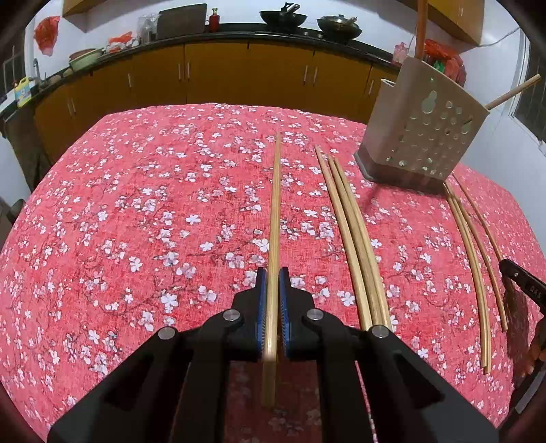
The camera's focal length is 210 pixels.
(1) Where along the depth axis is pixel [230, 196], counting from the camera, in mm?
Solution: The depth is 173 mm.
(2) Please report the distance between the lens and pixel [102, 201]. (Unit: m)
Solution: 0.152 m from the camera.
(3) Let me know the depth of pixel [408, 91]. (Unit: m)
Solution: Roughly 0.128 m.
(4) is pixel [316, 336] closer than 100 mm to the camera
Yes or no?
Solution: yes
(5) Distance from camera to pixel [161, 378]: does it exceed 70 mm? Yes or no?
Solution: no
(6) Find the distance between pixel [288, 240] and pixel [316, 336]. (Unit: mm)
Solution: Just about 90 mm.
